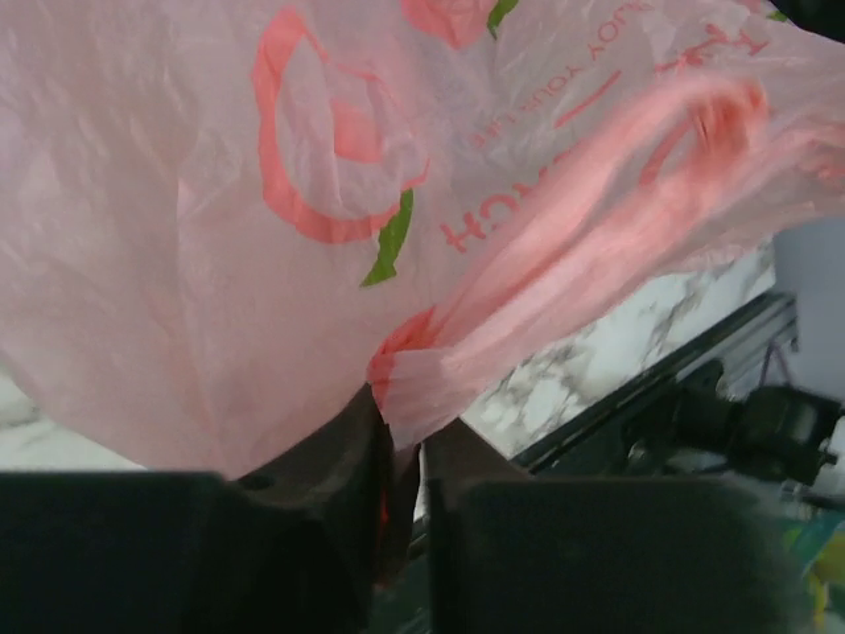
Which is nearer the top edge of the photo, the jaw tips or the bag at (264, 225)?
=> the bag at (264, 225)
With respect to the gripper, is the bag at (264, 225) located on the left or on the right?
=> left
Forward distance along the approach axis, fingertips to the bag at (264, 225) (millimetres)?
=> 140
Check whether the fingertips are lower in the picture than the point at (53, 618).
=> no
